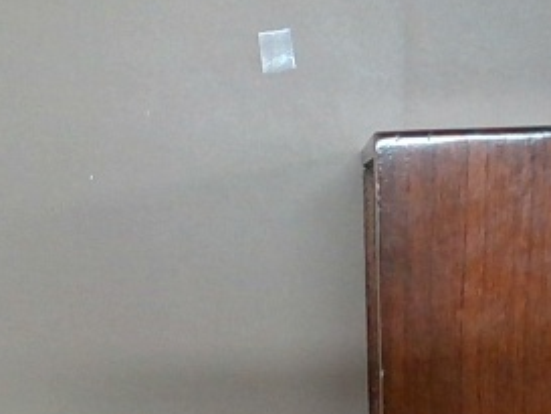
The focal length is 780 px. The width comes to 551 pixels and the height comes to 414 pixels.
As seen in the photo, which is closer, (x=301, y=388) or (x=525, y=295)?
(x=525, y=295)

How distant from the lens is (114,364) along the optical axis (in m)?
0.586

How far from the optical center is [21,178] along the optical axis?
0.587 metres

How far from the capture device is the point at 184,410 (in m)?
0.583

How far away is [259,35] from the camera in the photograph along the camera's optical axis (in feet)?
1.879

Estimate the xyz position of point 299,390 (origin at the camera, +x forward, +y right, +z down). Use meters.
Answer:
(0.577, 0.018, 0.136)

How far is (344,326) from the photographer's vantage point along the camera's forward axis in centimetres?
57.4

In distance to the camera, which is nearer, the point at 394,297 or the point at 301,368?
the point at 394,297

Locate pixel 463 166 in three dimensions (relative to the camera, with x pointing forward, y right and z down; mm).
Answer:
(361, 86, -18)

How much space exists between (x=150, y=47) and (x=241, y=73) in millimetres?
70

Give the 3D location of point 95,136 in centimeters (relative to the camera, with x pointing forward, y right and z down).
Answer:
(58.3, -13.4, -5.2)

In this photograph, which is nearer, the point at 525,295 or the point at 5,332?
the point at 525,295

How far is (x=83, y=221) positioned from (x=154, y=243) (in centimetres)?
5.6

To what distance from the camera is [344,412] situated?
1.888 feet

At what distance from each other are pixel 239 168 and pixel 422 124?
0.450ft

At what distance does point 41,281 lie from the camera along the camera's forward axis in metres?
0.588

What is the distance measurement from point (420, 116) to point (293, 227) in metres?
0.122

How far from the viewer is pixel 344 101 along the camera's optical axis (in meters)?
0.571

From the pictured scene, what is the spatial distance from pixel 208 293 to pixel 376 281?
9.28 inches

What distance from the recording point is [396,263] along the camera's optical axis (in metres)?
0.363

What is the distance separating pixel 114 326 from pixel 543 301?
0.336 m
